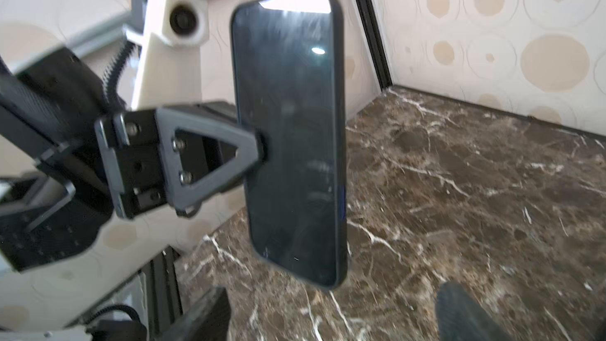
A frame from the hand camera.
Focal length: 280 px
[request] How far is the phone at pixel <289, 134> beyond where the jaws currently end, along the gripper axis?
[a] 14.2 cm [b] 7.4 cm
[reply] [b] 7.4 cm
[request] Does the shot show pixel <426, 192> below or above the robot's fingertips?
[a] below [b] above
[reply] [b] above
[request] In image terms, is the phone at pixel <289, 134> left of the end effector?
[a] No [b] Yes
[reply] [b] Yes
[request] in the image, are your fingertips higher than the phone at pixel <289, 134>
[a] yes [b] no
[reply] [b] no
